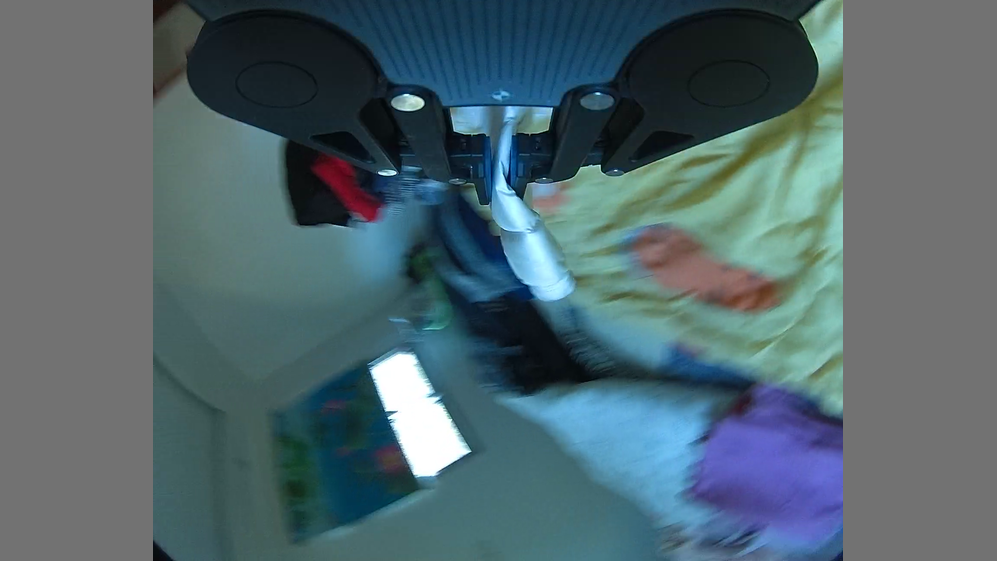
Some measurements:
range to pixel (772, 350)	0.23 m.
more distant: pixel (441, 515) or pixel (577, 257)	Pixel (441, 515).
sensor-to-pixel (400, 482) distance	1.57 m.
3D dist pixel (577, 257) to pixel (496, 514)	1.55 m.
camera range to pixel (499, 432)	1.73 m.
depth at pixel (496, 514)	1.35 m.
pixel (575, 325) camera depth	0.68 m.
